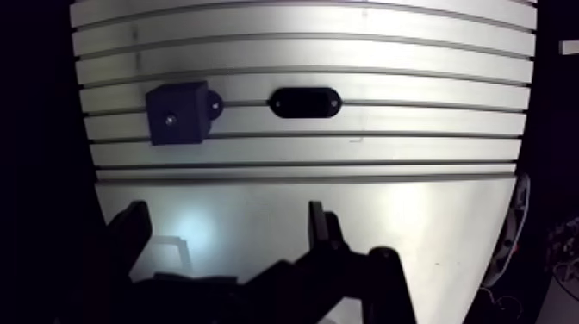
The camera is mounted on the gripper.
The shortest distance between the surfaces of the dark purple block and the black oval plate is 7 cm.
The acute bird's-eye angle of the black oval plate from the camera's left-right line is 1 degree.
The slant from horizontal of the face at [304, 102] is 9 degrees.
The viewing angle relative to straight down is 21 degrees.
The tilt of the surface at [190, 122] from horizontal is 1 degree.
